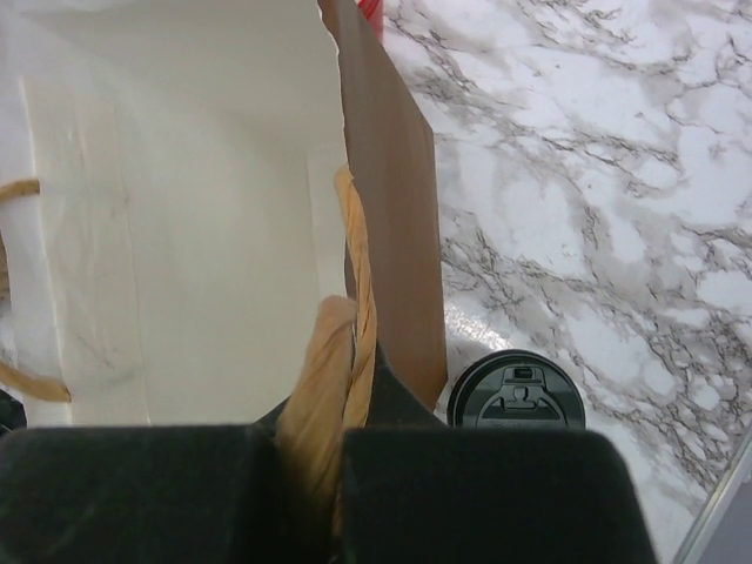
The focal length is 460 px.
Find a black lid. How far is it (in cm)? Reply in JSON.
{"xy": [512, 388], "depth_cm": 29.9}
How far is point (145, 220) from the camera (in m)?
0.165
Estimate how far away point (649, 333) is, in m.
0.416
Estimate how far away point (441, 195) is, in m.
0.432
